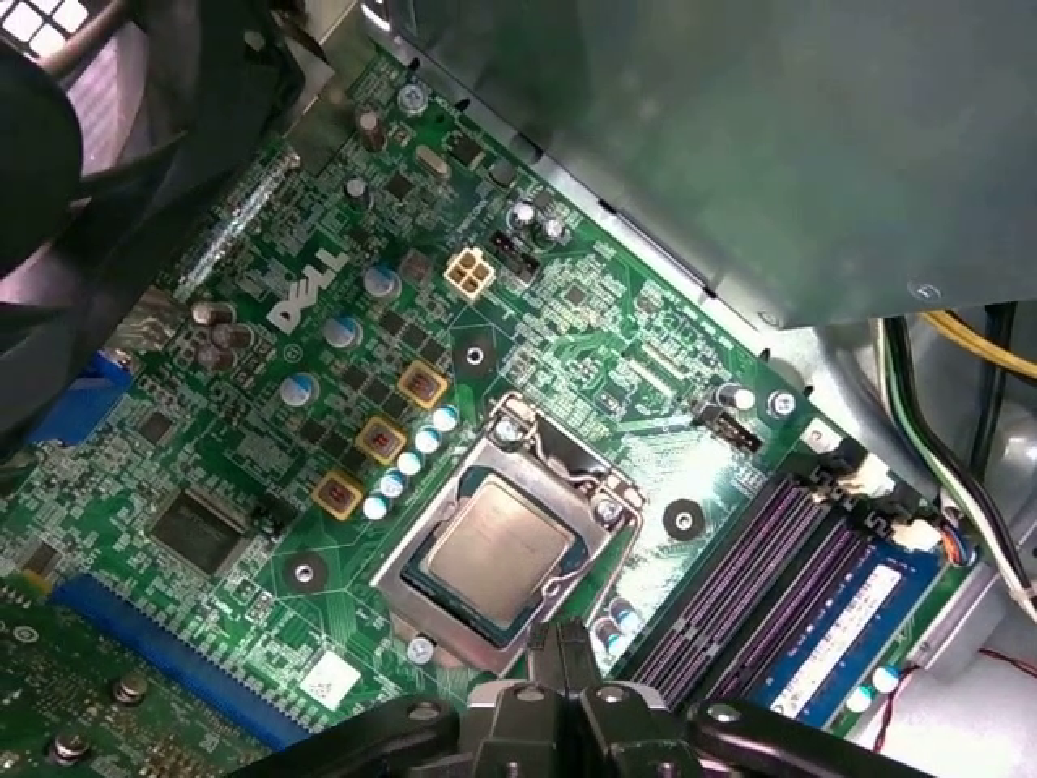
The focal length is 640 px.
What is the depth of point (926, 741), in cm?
20.2
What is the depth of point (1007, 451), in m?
0.20
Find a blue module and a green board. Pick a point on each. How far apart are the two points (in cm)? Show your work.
Blue module: pixel (807, 681), depth ≈ 16.6 cm
Green board: pixel (613, 355), depth ≈ 18.0 cm
Gap in the image plane ≈ 9.9 cm
Depth gap = 18.0 - 16.6 = 1.4 cm
Straight-line distance = sqrt(gap in the image plane^2 + depth gap^2) = sqrt(9.9^2 + 1.4^2) = 10.0 cm
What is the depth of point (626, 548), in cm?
18.1
